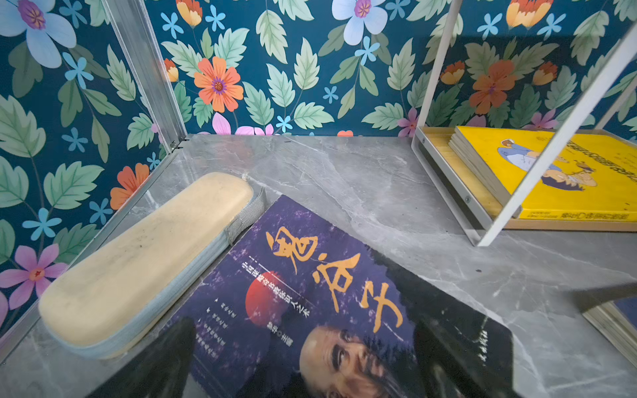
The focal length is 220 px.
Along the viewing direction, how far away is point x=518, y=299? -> 0.193 meters
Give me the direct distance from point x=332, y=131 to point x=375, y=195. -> 0.207 meters
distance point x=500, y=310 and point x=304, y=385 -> 0.173 meters
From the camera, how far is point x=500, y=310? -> 0.187 meters
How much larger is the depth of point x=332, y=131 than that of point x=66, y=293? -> 0.306 meters
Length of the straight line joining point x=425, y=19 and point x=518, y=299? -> 0.379 meters
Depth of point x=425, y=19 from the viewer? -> 0.347 meters
